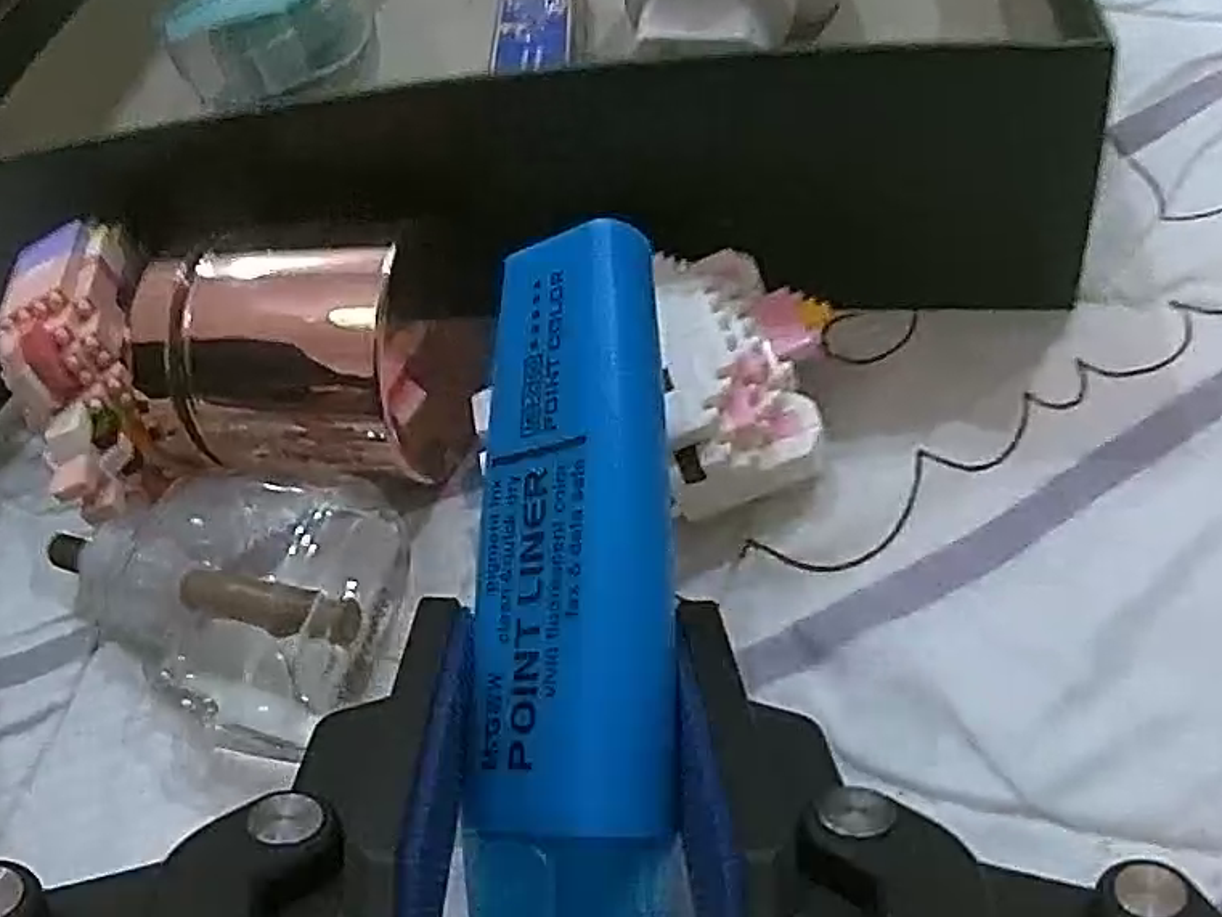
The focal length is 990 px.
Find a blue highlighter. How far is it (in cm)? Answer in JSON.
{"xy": [574, 630], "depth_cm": 10.0}
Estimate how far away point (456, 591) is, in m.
0.16
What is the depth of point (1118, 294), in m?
0.16
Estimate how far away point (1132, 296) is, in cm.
15.7
